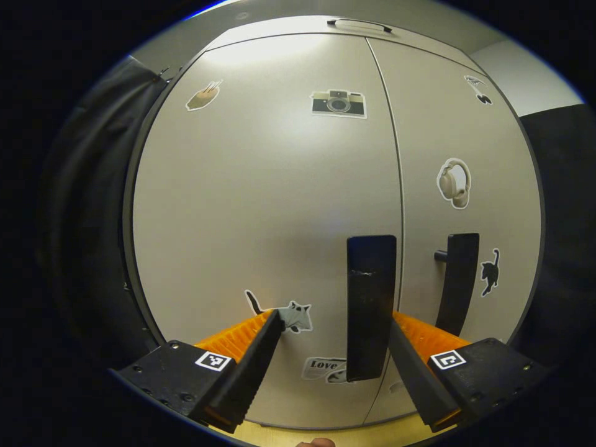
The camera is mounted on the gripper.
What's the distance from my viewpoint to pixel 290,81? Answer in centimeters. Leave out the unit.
15.2
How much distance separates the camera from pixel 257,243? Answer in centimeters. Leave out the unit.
14.8
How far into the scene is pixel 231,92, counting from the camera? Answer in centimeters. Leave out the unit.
15.8
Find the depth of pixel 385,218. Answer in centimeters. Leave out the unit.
13.9
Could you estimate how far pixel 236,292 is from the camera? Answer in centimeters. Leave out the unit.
15.0
